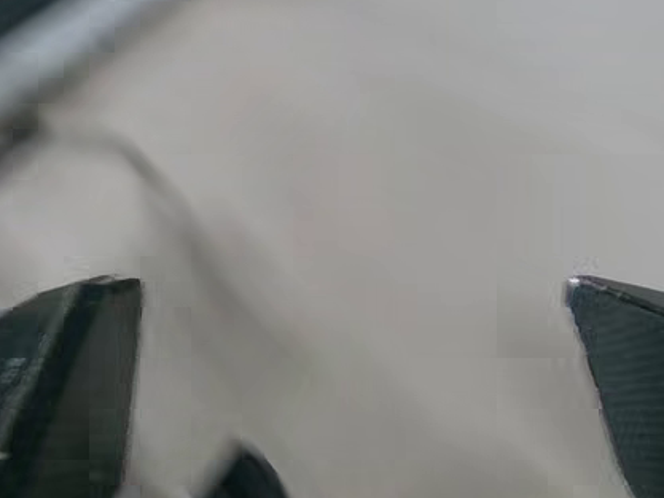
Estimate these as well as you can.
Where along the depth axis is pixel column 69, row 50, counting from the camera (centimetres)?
24.0 cm or so.
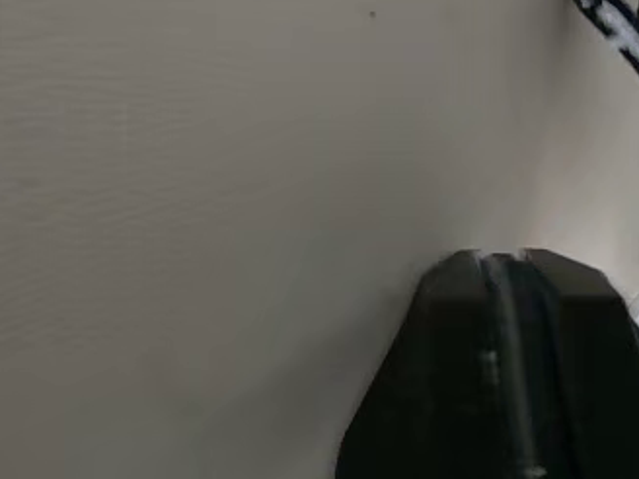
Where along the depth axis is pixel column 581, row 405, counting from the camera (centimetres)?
6.3 cm or so.
